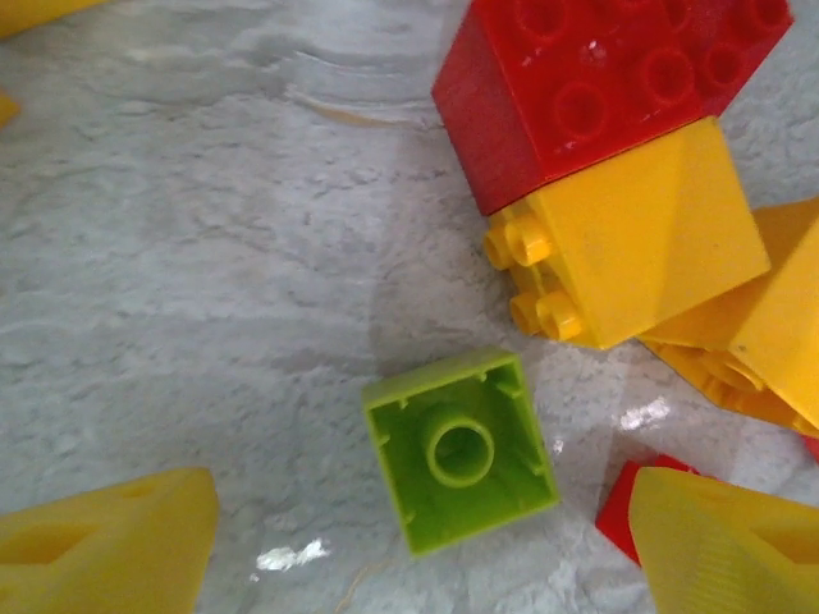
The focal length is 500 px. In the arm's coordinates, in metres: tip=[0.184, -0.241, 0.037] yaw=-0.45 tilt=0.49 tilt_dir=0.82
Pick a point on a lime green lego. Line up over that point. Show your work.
Lime green lego: at (461, 448)
Where the gripper would land: (415, 480)
Gap right in the picture ~ 0.011 m
Gap up in the picture ~ 0.005 m
Picture right, in the arm's axes = (cos(yaw), sin(yaw)) = (cos(-0.45), sin(-0.45)) = (0.900, -0.435)
Picture up, in the arm's axes = (-sin(yaw), cos(yaw)) = (0.435, 0.900)
Move = gap right * picture right + gap up * picture up = 0.011 * (0.900, -0.435) + 0.005 * (0.435, 0.900) = (0.012, 0.000) m
Target = tip + move = (0.184, -0.241) + (0.012, 0.000) = (0.196, -0.241) m
Length of the move = sqrt(0.012**2 + 0.000**2) = 0.012 m
Lined up before moving (within 0.02 m)? 0.012 < 0.02, so yes
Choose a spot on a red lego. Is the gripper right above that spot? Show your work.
Red lego: at (602, 90)
Where the gripper would land: (415, 480)
Gap right in the picture ~ 0.028 m
Gap up in the picture ~ 0.070 m
Picture right, in the arm's axes = (cos(yaw), sin(yaw)) = (cos(-0.45), sin(-0.45)) = (0.900, -0.435)
Picture up, in the arm's axes = (-sin(yaw), cos(yaw)) = (0.435, 0.900)
Move = gap right * picture right + gap up * picture up = 0.028 * (0.900, -0.435) + 0.070 * (0.435, 0.900) = (0.056, 0.051) m
Target = tip + move = (0.184, -0.241) + (0.056, 0.051) = (0.240, -0.190) m
Length of the move = sqrt(0.056**2 + 0.051**2) = 0.076 m
Lined up (within 0.02 m)? 0.076 >= 0.02, so no
